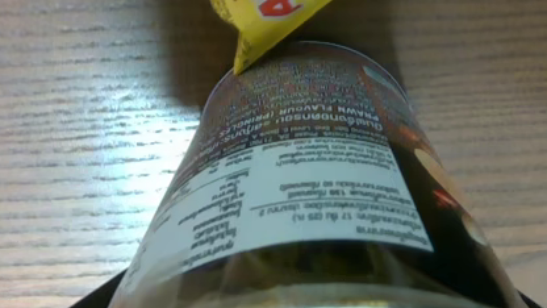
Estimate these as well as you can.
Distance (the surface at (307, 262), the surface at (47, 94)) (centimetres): 10.7
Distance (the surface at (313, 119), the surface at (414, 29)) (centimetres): 6.2
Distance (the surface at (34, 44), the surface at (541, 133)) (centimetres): 16.5
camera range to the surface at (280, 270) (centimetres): 5.6
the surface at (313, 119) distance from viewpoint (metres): 0.085
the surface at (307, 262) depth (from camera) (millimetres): 57
